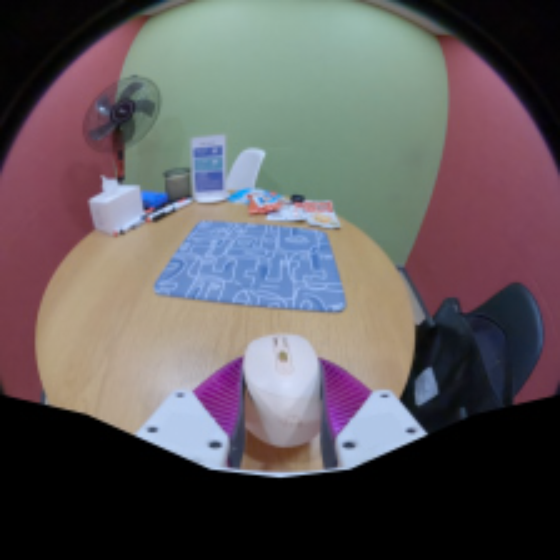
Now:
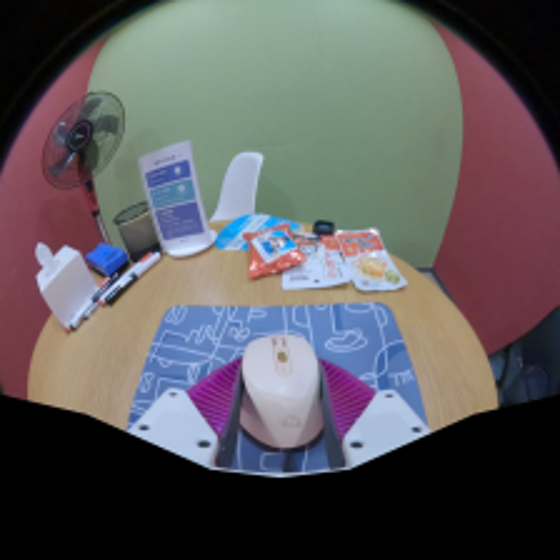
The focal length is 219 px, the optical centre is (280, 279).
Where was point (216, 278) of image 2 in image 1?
[228, 213]
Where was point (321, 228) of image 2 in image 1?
[295, 199]
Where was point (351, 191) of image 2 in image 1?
[333, 189]
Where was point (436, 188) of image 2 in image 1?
[410, 195]
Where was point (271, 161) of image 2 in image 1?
[271, 158]
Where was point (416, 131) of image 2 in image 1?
[396, 144]
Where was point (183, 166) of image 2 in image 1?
[219, 148]
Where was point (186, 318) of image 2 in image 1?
[211, 225]
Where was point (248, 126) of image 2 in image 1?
[257, 127]
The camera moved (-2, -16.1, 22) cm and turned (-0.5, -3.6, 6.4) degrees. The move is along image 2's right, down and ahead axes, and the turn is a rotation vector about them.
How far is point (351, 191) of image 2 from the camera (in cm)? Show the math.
Same point in image 1: (333, 189)
Lens distortion: too large to triangulate
Estimated depth: about 108.1 cm
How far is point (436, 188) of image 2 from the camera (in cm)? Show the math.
Same point in image 1: (410, 195)
Lens distortion: too large to triangulate
Estimated depth: about 101.3 cm
